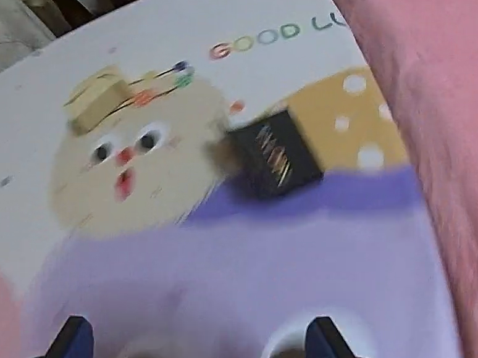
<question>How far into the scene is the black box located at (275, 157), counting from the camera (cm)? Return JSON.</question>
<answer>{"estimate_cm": 23.4}</answer>
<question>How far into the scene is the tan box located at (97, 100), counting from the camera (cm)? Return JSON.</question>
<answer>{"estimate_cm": 31.0}</answer>
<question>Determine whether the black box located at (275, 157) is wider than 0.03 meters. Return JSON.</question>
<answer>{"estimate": true}</answer>
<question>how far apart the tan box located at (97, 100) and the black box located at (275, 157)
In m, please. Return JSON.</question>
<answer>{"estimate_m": 0.169}</answer>
